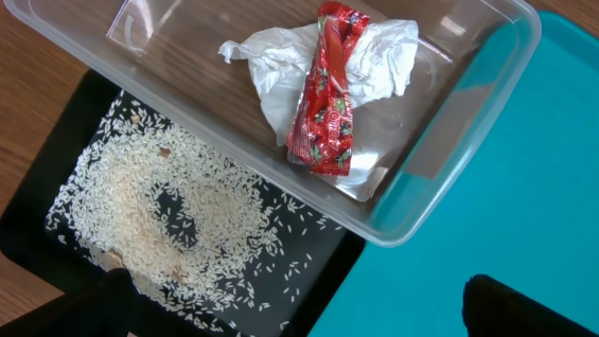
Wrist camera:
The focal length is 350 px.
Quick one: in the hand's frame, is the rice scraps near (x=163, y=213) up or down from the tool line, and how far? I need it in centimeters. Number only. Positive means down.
10.8

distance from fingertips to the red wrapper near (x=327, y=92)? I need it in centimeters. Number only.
18.7

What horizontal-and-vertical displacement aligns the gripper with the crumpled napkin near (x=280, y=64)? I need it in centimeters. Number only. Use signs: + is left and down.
1.6, -2.6

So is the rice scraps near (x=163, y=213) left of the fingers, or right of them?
left

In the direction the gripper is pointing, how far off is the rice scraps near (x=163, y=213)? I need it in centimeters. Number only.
19.7

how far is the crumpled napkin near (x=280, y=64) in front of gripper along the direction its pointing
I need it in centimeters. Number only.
20.4

